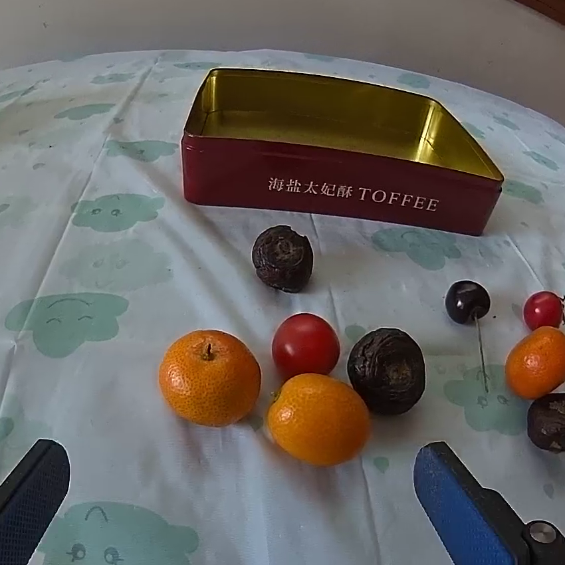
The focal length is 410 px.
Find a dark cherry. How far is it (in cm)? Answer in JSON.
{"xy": [465, 301], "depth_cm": 20.7}
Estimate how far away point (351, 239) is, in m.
0.259
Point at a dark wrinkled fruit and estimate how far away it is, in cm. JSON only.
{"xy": [388, 373], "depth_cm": 17.0}
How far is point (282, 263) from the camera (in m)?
0.215
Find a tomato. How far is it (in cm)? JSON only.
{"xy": [303, 343], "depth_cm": 17.6}
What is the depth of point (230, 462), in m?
0.163
